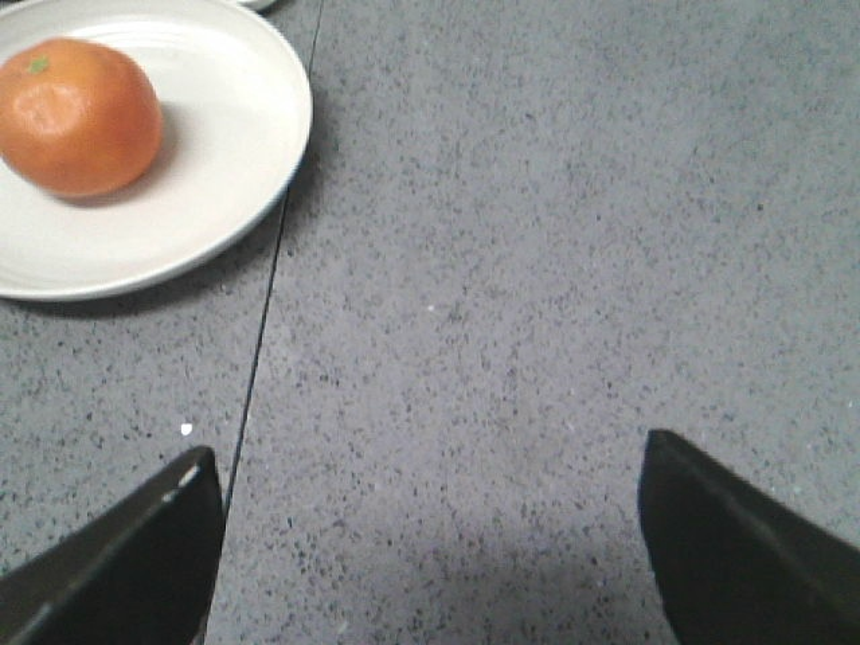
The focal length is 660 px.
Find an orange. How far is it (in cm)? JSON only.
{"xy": [82, 121], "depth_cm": 27.8}
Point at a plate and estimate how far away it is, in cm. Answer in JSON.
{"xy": [229, 79], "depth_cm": 35.4}
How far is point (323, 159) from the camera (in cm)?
33.3
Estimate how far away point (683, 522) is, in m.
0.10
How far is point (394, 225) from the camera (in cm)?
31.1
